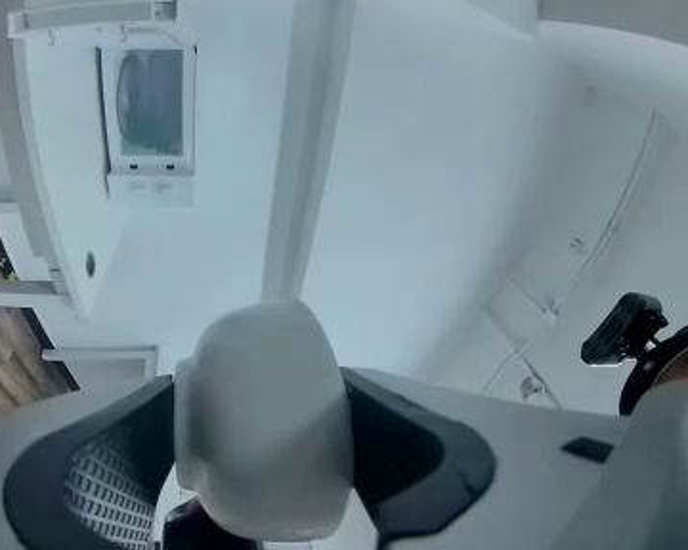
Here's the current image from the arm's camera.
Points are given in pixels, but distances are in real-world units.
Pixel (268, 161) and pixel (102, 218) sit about 64.2 cm from each other.
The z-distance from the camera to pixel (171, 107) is 53.4 cm.
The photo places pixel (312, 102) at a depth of 93.3 cm.
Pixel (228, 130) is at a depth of 86.9 cm.
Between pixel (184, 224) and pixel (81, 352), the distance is 115.1 cm.
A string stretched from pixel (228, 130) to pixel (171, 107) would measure 35.0 cm.
